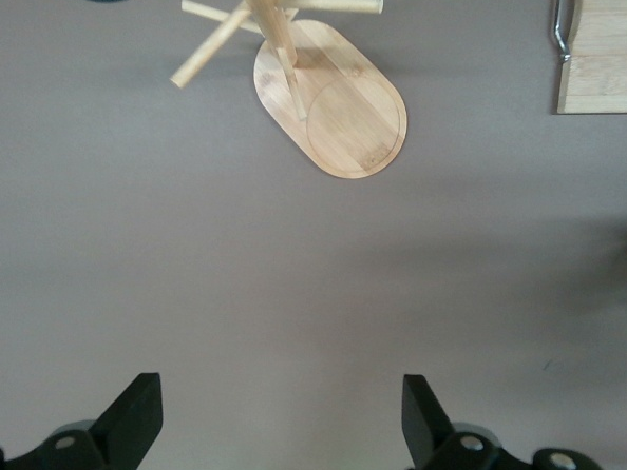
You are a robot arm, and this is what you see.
1. Compared with the point at [420, 2], is the point at [155, 259] closer to the camera? Yes or no?
no
2. Say the depth of the point at [8, 306]. A rough figure will do.
around 604 mm
3. What's the range from the camera to the point at [373, 106]? A rough figure will do.
around 524 mm
4. In the actual world, the point at [593, 208] is how far from the point at [8, 306]? A rough figure will do.
around 855 mm
